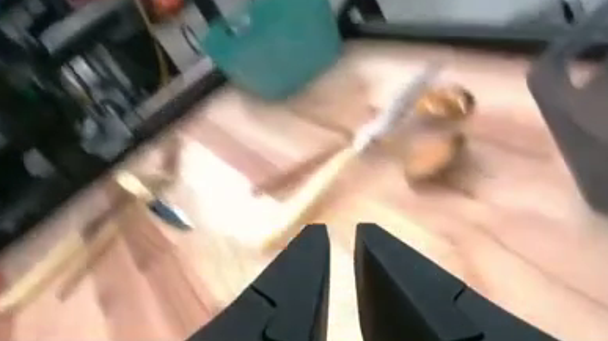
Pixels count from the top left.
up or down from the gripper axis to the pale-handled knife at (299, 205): down
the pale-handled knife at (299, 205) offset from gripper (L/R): left by 0.4in
